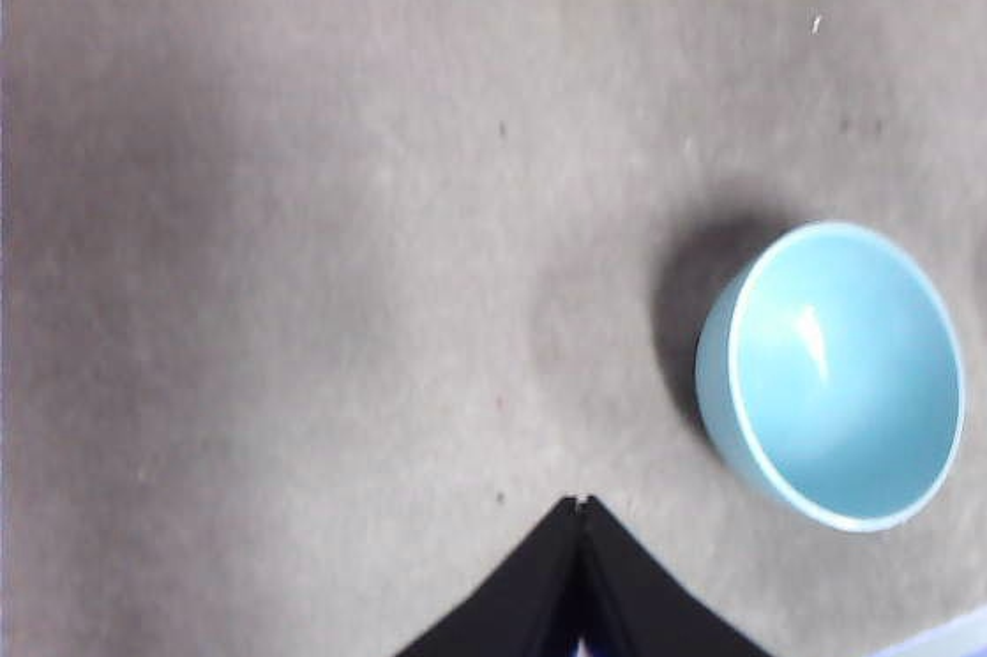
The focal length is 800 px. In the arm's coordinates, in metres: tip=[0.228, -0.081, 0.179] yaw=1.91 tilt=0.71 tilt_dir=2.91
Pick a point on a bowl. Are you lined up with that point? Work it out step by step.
Bowl: pixel (836, 375)
Spot straight below the gripper: (368, 551)
Gap right in the picture ≈ 0.209 m
Gap up in the picture ≈ 0.078 m
Picture right, in the arm's axes = (cos(yaw), sin(yaw)) = (cos(1.91), sin(1.91)) = (-0.333, 0.943)
Picture up, in the arm's axes = (-sin(yaw), cos(yaw)) = (-0.943, -0.333)
Move = gap right × picture right + gap up × picture up = 0.209 × (-0.333, 0.943) + 0.078 × (-0.943, -0.333) = (-0.143, 0.171) m
Goal = tip + move = (0.228, -0.081) + (-0.143, 0.171) = (0.085, 0.090) m
Length of the move = √((-0.143)² + 0.171²) = 0.223 m
Lined up (within 0.02 m)? 0.223 ≥ 0.02, so no
